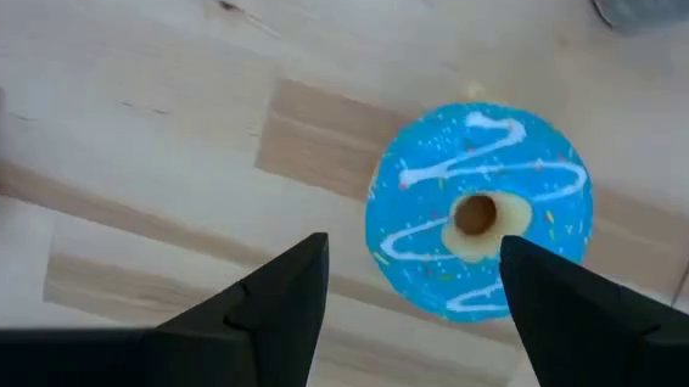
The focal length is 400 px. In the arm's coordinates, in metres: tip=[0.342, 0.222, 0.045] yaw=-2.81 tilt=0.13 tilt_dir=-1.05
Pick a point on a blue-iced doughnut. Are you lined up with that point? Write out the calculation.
Blue-iced doughnut: pixel (479, 211)
Where the gripper would land: (412, 218)
Gap right in the picture ≈ 0.027 m
Gap up in the picture ≈ -0.002 m
Picture right, in the arm's axes = (cos(yaw), sin(yaw)) = (cos(-2.81), sin(-2.81)) = (-0.946, -0.326)
Picture up, in the arm's axes = (-sin(yaw), cos(yaw)) = (0.326, -0.946)
Move = gap right × picture right + gap up × picture up = 0.027 × (-0.946, -0.326) + (-0.002) × (0.326, -0.946) = (-0.026, -0.007) m
Target = tip + move = (0.342, 0.222) + (-0.026, -0.007) = (0.316, 0.215) m
Distance to move = √((-0.026)² + (-0.007)²) = 0.027 m
Lined up (within 0.02 m)? 0.027 ≥ 0.02, so no
